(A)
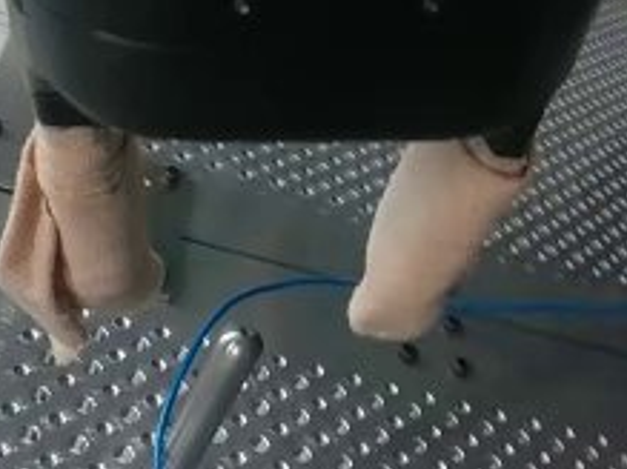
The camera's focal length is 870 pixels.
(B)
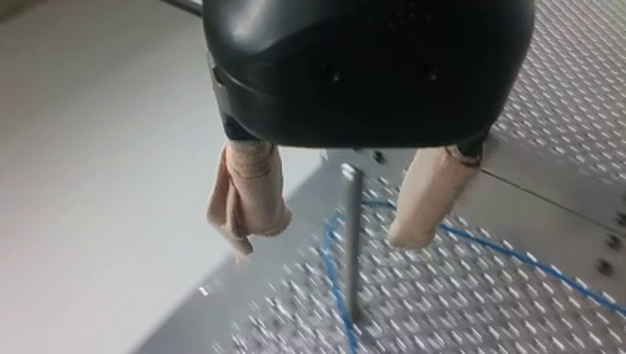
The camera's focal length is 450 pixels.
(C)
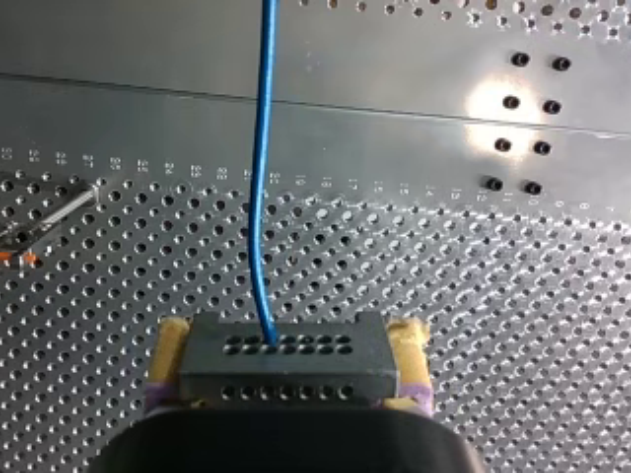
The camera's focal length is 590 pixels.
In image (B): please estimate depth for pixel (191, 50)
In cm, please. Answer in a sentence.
The estimated depth of pixel (191, 50) from the camera is 60.4 centimetres.
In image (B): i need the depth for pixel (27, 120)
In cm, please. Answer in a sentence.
Seen from the camera, pixel (27, 120) lies at a depth of 51.7 centimetres.
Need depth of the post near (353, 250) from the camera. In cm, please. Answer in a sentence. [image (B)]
The estimated depth of the post near (353, 250) from the camera is 27.5 centimetres.
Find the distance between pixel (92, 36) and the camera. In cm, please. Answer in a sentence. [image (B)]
Pixel (92, 36) is at a depth of 63.3 centimetres.
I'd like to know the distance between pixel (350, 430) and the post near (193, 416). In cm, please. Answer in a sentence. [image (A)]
Going straight from pixel (350, 430) to the post near (193, 416) covers 19.6 centimetres.
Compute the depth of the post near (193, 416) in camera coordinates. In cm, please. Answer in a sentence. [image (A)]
The distance from the camera to the post near (193, 416) comes out to 23.2 centimetres.
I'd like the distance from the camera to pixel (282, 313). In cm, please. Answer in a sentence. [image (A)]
The picture puts pixel (282, 313) at a depth of 45.5 centimetres.
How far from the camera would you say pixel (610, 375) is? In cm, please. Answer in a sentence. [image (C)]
The camera sees pixel (610, 375) at a depth of 51.8 centimetres.
